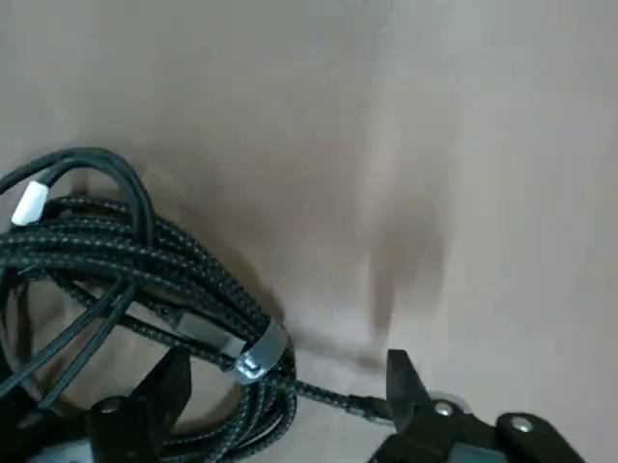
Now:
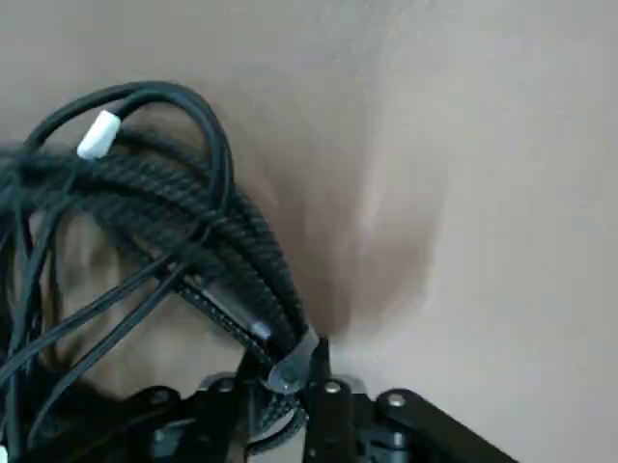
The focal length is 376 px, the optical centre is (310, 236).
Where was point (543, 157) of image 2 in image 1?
[494, 183]
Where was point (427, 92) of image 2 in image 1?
[388, 124]
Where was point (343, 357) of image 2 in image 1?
[315, 361]
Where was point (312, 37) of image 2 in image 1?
[284, 74]
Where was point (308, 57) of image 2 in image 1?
[281, 92]
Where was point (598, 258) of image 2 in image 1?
[546, 274]
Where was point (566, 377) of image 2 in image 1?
[519, 382]
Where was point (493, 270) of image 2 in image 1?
[451, 284]
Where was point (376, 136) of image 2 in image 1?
[342, 163]
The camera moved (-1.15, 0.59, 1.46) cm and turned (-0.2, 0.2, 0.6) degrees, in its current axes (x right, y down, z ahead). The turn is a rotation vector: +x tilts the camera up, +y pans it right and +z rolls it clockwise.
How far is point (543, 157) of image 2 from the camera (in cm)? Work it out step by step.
Same point in image 1: (494, 183)
Lens distortion: small
Corrected for the turn = (494, 183) rotated by (0.2, -0.2, -0.6) degrees = (492, 180)
Shift in x = 492 − 543 = -51 px
Pixels from centre = 492 − 310 = 182 px
Depth = (focal length × move right − pixels from centre × move ahead) ÷ shift = (376 × (-1.15) − 182 × 1.46) ÷ (-51) = (-432.4 − 265.72) ÷ (-51) = -698.12 ÷ (-51) = 13.7 cm
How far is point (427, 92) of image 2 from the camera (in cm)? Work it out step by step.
Same point in image 1: (388, 124)
Lens distortion: small
Corrected for the turn = (388, 124) rotated by (0.2, -0.2, -0.6) degrees = (386, 122)
Shift in x = 386 − 427 = -41 px
Pixels from centre = 386 − 310 = 76 px
Depth = (focal length × move right − pixels from centre × move ahead) ÷ shift = (376 × (-1.15) − 76 × 1.46) ÷ (-41) = (-432.4 − 110.96) ÷ (-41) = -543.36 ÷ (-41) = 13.3 cm
